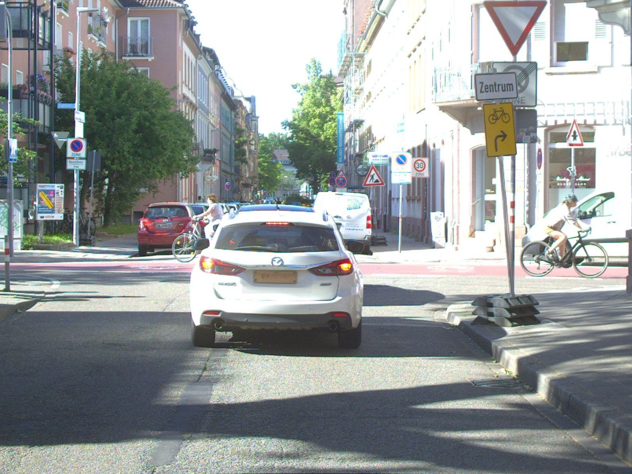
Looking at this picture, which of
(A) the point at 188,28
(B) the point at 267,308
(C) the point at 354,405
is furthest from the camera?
(A) the point at 188,28

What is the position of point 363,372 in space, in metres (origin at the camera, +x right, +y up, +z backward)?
(0.44, -1.25, -12.60)

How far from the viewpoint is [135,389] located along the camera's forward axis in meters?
11.3

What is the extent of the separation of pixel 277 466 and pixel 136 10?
233 ft

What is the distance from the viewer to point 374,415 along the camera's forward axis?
33.3 ft

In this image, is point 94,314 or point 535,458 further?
point 94,314

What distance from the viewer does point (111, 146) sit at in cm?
5028

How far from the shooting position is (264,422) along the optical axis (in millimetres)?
9624

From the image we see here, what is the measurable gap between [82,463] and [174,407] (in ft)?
7.54

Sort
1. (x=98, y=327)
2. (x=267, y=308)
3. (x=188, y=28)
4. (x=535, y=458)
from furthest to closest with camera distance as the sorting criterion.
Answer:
(x=188, y=28), (x=98, y=327), (x=267, y=308), (x=535, y=458)

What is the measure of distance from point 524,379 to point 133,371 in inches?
142

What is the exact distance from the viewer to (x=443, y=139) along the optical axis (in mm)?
47916

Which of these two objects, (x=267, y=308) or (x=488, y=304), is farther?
(x=488, y=304)

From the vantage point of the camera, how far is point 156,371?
12.6 m

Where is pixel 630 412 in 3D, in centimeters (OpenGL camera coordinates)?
(217, -121, -939)

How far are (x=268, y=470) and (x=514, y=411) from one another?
3.04 meters

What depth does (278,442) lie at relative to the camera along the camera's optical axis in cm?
892

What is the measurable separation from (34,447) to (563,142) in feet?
99.0

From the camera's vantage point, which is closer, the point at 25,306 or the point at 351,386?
the point at 351,386

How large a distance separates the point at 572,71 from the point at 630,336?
23.8 meters

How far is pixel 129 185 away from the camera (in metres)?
60.2

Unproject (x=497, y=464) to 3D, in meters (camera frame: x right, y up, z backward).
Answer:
(1.12, -1.39, -8.33)

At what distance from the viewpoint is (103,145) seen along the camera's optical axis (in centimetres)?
4998
